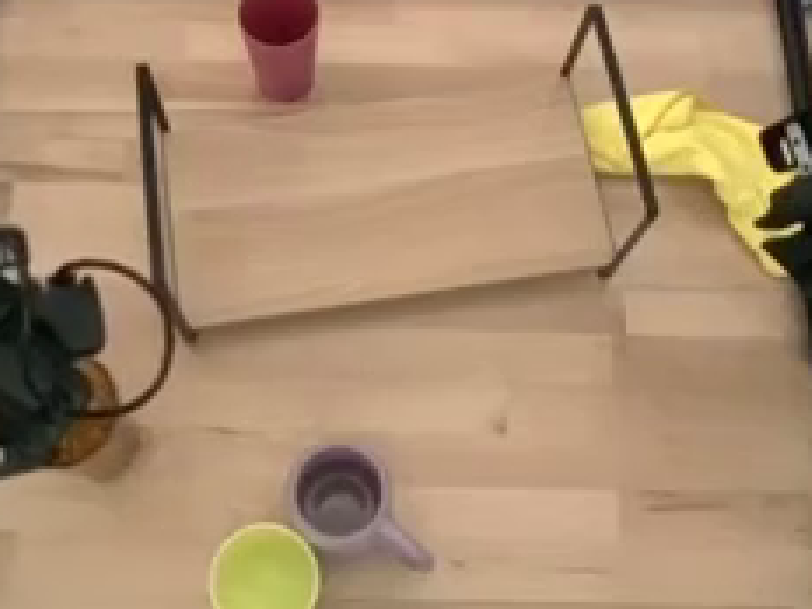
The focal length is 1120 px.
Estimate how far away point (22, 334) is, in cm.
71.4
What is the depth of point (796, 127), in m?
0.815
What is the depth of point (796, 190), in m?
0.797
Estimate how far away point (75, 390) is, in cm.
70.8
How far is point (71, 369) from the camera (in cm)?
70.4
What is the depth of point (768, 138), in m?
0.836
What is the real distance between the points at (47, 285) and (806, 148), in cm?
55.7
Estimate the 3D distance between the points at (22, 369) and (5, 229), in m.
0.187
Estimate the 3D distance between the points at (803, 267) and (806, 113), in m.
0.117
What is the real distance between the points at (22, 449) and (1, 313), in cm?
14.1
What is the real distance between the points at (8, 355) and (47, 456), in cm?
13.4
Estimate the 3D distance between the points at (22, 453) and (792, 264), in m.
0.551
